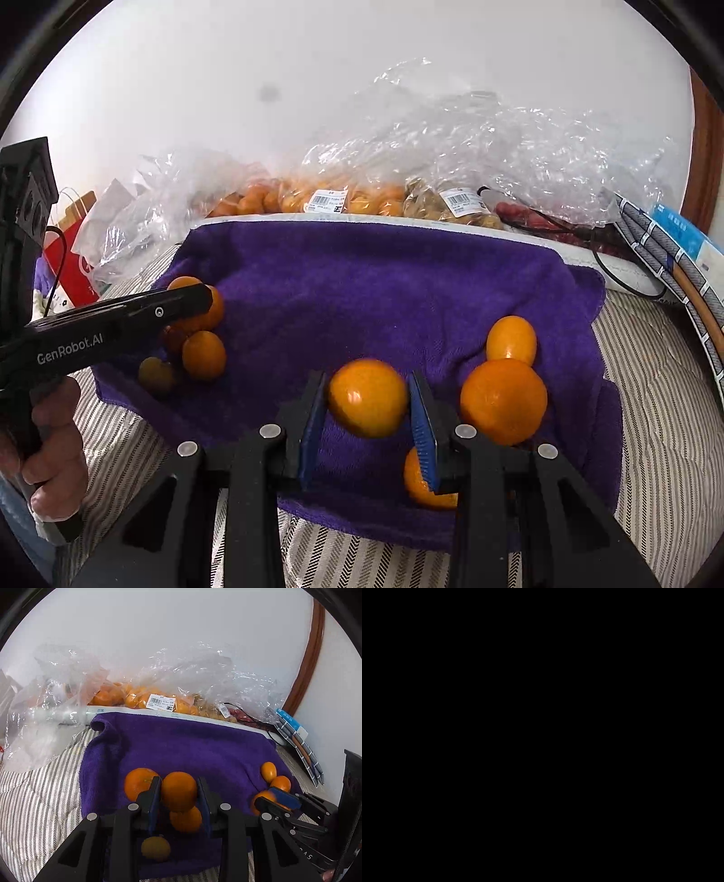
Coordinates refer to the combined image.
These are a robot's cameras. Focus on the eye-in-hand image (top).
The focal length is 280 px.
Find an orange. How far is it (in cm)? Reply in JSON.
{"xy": [367, 398], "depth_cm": 10.1}
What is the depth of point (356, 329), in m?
0.190
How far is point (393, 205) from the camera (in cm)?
29.2
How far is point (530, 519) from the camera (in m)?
0.047
